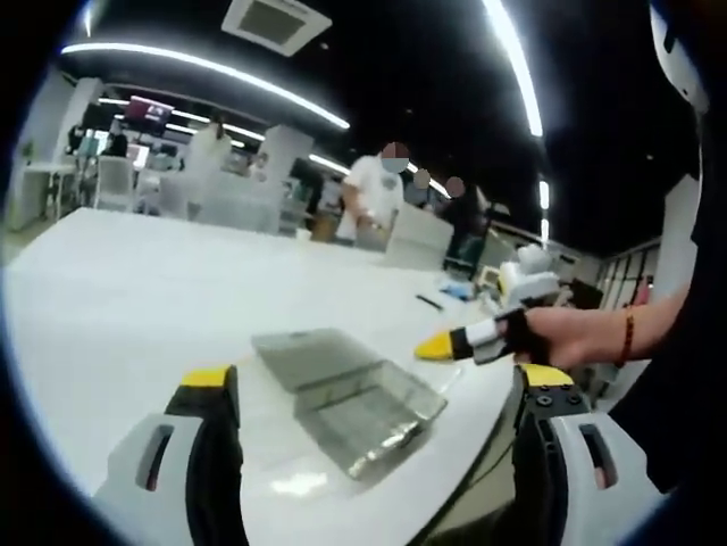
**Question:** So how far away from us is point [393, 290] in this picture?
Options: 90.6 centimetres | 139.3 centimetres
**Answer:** 90.6 centimetres

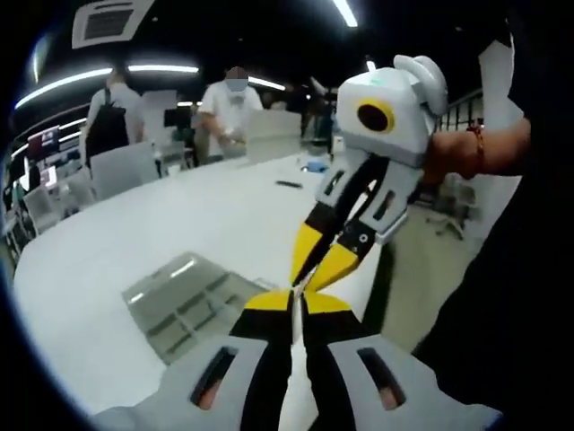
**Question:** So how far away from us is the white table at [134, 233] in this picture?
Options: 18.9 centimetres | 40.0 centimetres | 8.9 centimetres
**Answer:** 40.0 centimetres

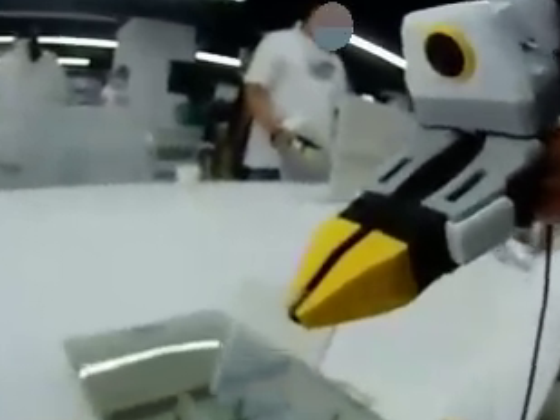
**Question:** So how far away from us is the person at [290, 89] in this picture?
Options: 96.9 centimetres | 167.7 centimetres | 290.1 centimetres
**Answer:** 167.7 centimetres

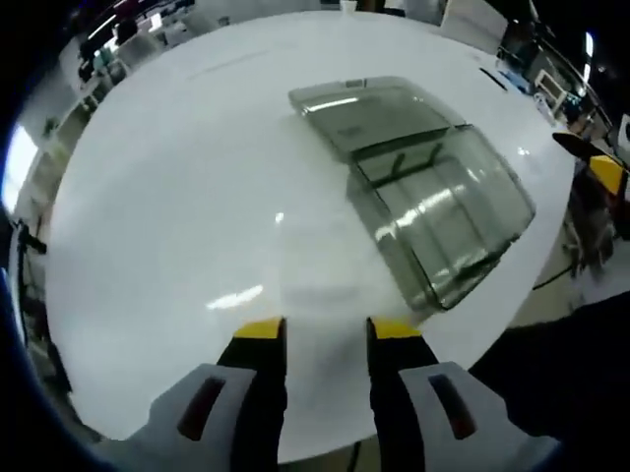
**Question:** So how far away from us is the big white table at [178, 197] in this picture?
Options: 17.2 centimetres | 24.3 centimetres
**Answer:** 17.2 centimetres

